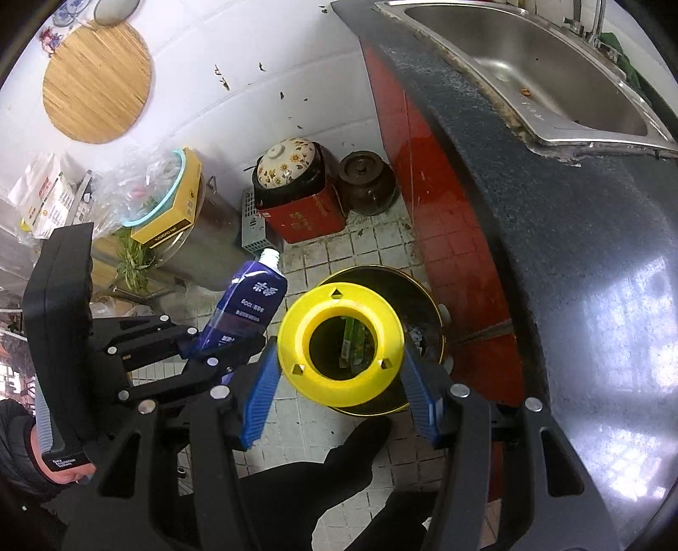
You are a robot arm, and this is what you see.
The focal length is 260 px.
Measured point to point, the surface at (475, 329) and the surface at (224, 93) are 0.92 m apart.
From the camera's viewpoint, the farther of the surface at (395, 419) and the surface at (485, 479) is the surface at (395, 419).
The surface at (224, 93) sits 0.61 m from the camera.
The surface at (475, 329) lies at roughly 0.35 m from the camera.
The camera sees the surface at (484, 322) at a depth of 0.30 m.
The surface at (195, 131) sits 0.72 m from the camera.
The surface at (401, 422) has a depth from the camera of 0.76 m.
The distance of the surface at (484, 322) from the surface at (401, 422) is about 0.63 m.
